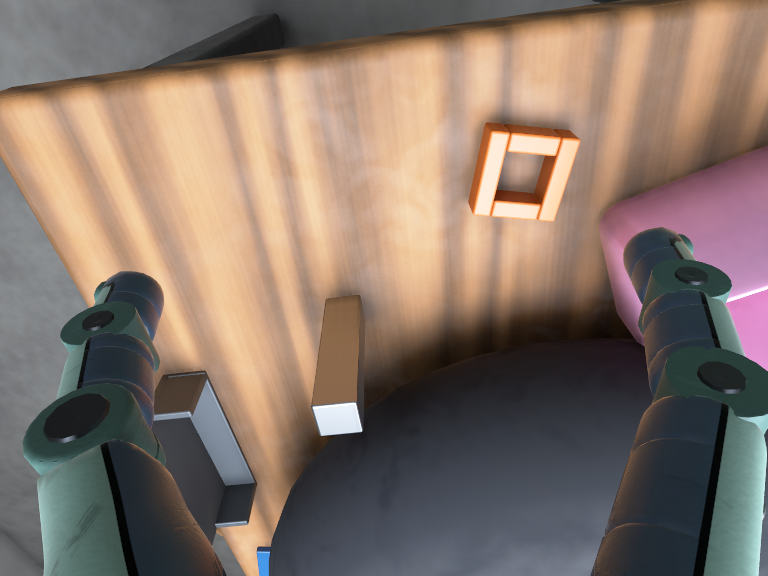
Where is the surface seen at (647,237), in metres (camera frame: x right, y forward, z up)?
(0.047, 0.085, 0.009)

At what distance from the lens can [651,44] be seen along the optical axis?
0.986 feet

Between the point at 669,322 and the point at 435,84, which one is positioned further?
the point at 435,84

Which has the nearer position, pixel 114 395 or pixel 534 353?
pixel 114 395

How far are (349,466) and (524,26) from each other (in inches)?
12.83

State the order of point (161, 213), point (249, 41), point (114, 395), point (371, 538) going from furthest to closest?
point (249, 41)
point (161, 213)
point (371, 538)
point (114, 395)

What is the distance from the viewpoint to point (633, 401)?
12.42 inches

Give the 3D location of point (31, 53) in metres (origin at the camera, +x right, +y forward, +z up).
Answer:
(-0.729, 0.995, 0.485)

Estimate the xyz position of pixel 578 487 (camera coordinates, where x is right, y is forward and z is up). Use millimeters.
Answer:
(121, 299, -124)

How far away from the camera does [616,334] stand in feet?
1.423

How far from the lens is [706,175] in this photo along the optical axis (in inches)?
13.24

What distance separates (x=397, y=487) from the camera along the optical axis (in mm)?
333

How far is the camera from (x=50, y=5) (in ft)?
3.110

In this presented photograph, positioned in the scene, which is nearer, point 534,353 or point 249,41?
point 534,353

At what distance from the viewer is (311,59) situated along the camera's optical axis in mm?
304

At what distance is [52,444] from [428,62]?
30.2 centimetres

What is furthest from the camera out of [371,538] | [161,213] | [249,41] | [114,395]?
[249,41]

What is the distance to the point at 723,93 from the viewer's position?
1.043 feet

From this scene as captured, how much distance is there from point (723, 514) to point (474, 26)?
321 mm

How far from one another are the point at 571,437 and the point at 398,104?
0.799ft

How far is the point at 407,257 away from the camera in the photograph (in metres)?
0.384

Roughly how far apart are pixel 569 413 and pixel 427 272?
0.491ft

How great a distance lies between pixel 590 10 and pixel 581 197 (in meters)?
0.122
